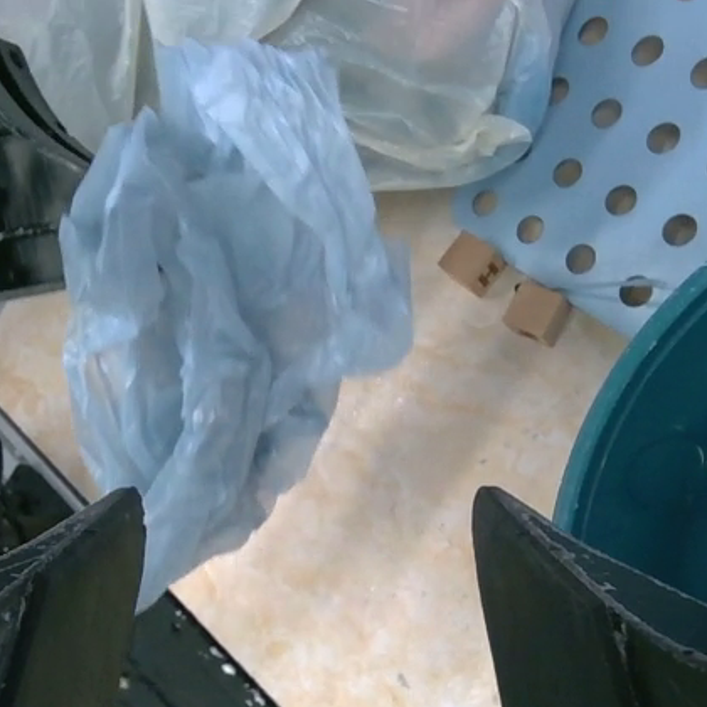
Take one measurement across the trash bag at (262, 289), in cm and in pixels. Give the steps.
Real span ≈ 12.6 cm
Edges: (64, 361), (385, 245)
Apparent span = √((385 − 64)² + (361 − 245)²) = 341 px
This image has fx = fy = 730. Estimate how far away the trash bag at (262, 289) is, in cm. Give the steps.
Depth = focal length × real span / apparent span = 730 × 12.6 / 341 = 27.0 cm
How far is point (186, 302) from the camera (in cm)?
25.2
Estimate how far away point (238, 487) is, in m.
0.318
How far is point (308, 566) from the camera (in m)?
0.539
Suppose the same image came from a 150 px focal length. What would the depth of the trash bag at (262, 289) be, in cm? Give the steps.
Depth = focal length × real span / apparent span = 150 × 12.6 / 341 = 5.5 cm
